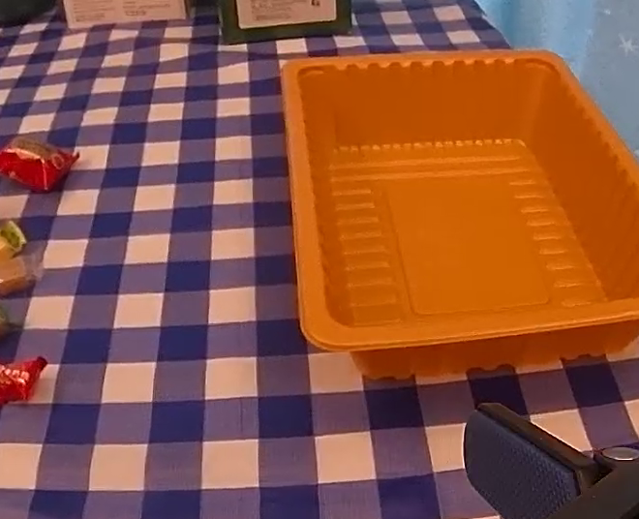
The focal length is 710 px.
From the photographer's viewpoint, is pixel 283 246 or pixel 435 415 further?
pixel 283 246

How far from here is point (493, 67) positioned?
519 mm

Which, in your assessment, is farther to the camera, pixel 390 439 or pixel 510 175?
pixel 510 175

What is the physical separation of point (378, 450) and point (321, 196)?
0.158 m

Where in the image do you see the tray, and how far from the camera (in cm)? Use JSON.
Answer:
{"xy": [481, 214], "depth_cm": 48.4}

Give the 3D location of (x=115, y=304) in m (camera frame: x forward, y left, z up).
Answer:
(0.426, 0.122, -0.028)

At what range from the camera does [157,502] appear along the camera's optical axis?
1.074ft

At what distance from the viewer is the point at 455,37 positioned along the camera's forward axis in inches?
26.61

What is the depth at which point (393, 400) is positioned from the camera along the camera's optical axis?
373 mm

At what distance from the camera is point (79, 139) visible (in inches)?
21.75

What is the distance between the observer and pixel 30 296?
42.9 cm

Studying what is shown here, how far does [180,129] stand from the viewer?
56.4 centimetres

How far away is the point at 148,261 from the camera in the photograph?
45.2 centimetres

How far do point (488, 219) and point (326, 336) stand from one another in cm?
20.1

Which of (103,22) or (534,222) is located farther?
(103,22)

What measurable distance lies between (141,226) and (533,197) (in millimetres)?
272

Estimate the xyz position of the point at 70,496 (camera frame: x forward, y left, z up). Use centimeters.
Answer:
(32.7, 11.9, -11.7)

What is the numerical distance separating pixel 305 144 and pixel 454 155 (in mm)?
147
